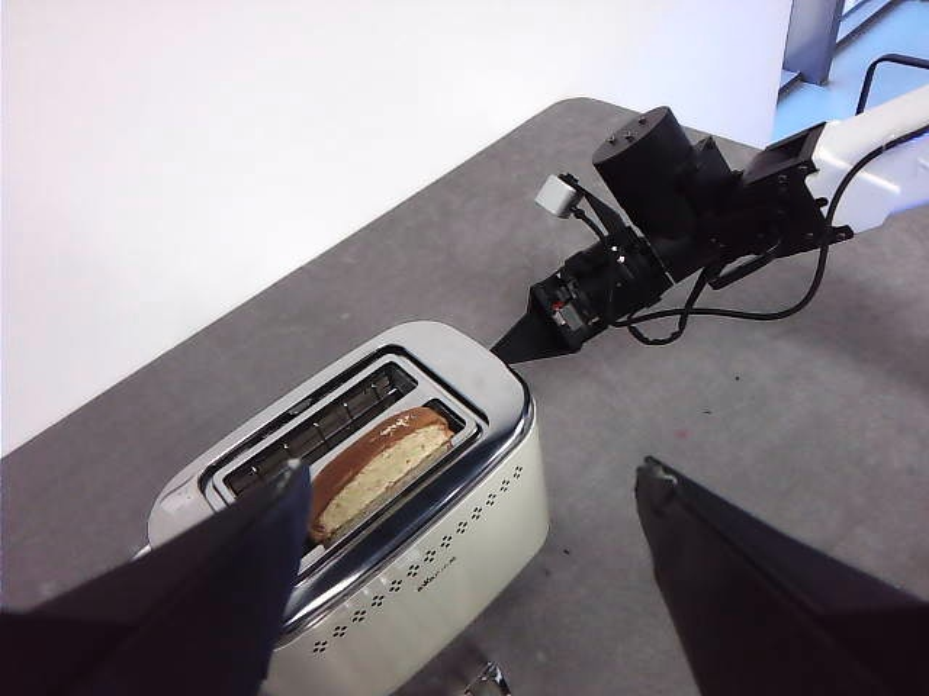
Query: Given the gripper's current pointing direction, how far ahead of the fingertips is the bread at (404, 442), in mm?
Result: About 247 mm along the axis.
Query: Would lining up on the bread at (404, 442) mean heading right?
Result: no
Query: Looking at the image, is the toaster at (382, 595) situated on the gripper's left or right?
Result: Going by the photo, left.
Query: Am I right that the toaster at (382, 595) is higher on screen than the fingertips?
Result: No.
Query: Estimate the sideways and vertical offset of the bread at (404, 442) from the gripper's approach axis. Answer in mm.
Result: Go 44 mm left and 126 mm down.
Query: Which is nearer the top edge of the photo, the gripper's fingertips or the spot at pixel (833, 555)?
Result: The gripper's fingertips are closer to the top edge than the spot at pixel (833, 555).
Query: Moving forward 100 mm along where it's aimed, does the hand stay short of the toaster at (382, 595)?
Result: yes
